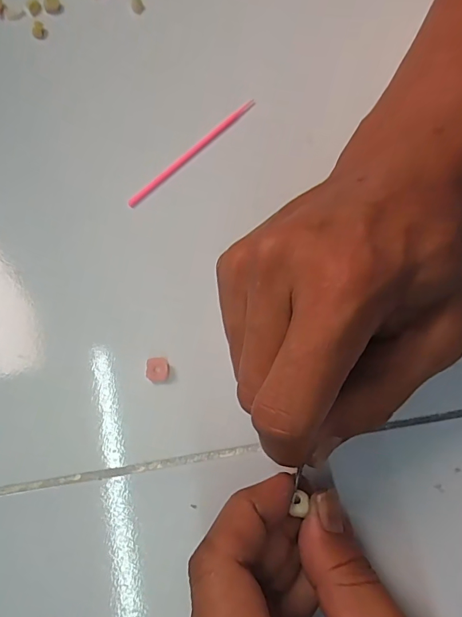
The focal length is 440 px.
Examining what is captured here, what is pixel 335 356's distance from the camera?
0.142 m

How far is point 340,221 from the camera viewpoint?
0.527ft

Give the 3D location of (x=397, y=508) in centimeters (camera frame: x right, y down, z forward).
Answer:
(7.3, 9.5, 19.6)

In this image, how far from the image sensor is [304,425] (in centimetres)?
14.2

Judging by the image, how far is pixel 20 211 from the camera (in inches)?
20.13

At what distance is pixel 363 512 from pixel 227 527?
8.2 centimetres

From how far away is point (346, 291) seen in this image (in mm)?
141

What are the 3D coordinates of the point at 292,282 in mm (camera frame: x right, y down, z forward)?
(19, -4, 155)

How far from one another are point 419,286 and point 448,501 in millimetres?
110

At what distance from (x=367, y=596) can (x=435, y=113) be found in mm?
188

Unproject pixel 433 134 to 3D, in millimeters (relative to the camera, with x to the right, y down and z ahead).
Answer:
(78, -63, 203)

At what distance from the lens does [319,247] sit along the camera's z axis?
0.154 metres

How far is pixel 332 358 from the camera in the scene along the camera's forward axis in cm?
14.2

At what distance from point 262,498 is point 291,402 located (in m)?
0.041

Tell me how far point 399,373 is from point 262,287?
61 mm

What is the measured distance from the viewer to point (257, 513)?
0.147 meters

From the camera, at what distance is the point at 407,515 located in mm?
195
